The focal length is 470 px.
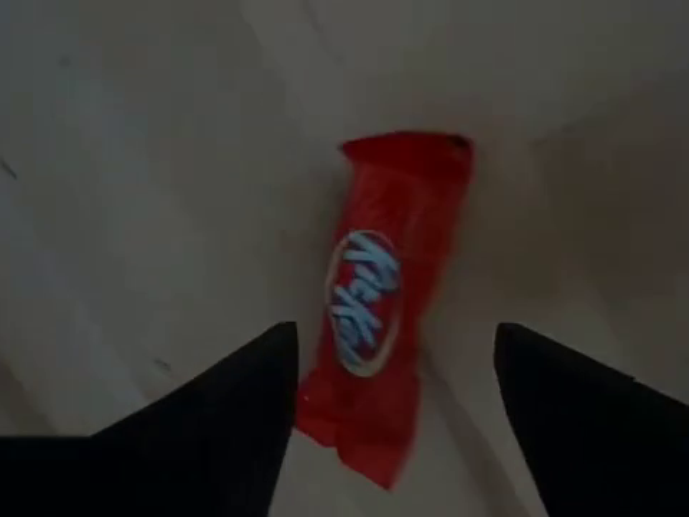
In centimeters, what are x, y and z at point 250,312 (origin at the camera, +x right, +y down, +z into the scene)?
(-2.8, 1.6, 14.1)

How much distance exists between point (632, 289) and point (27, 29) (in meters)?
0.18

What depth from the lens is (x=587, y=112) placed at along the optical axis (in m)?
0.11

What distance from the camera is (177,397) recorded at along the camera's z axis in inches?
2.71

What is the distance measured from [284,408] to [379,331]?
2.9 centimetres

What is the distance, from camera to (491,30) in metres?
0.11

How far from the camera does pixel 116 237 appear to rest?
14.3 cm

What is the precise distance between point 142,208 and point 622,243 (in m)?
0.13

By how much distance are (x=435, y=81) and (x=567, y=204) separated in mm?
45

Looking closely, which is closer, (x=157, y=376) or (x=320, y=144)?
(x=320, y=144)

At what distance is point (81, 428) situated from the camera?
167 millimetres

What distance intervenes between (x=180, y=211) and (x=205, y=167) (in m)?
0.02

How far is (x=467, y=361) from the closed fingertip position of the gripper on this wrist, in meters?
0.03

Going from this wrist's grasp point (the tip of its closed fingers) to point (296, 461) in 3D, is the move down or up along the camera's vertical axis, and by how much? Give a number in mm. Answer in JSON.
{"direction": "down", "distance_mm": 47}

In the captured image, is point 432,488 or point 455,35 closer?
point 455,35

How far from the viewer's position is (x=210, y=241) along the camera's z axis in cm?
13.7

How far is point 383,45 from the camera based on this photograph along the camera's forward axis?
0.11m

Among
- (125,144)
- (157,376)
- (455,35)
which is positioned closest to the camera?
(455,35)

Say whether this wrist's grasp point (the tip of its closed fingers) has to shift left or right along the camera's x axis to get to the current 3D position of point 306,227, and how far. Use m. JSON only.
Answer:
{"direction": "left", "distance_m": 0.024}

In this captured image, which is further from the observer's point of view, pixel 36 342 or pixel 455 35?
pixel 36 342

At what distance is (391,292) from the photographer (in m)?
0.11

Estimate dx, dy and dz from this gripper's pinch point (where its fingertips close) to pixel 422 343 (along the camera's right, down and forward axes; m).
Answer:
(0.009, 0.005, 0.025)

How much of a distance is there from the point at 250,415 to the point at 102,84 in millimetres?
107

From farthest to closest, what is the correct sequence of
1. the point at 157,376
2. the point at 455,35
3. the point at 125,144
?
the point at 157,376 → the point at 125,144 → the point at 455,35

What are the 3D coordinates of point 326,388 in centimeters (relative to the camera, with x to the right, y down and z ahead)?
(-0.4, 3.2, 11.5)

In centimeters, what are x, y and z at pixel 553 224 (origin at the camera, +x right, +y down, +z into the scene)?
(5.4, -0.9, 11.8)

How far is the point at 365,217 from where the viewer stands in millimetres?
112
